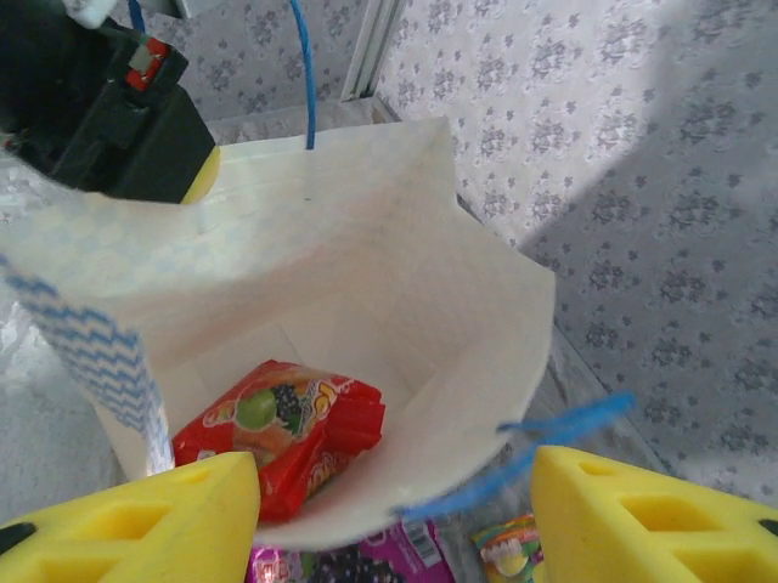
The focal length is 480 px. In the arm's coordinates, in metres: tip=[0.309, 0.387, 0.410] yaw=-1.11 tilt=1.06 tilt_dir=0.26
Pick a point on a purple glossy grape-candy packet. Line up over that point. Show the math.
Purple glossy grape-candy packet: pixel (404, 553)
Spot straight below the gripper: (292, 544)
Offset right in the image ≈ 0.122 m
Offset up in the image ≈ 0.014 m
Image right, in the arm's axes = (cos(yaw), sin(yaw)) = (cos(-1.11), sin(-1.11)) = (0.445, -0.896)
Image up, in the arm's axes = (-sin(yaw), cos(yaw)) = (0.896, 0.445)
Move = offset right * image right + offset up * image up = 0.122 * (0.445, -0.896) + 0.014 * (0.896, 0.445) = (0.067, -0.103) m
Goal = tip + move = (0.309, 0.387) + (0.067, -0.103) = (0.376, 0.284) m
Length of the move = sqrt(0.067^2 + (-0.103)^2) = 0.123 m
Lined up to begin with (within 0.02 m)? 0.123 >= 0.02, so no
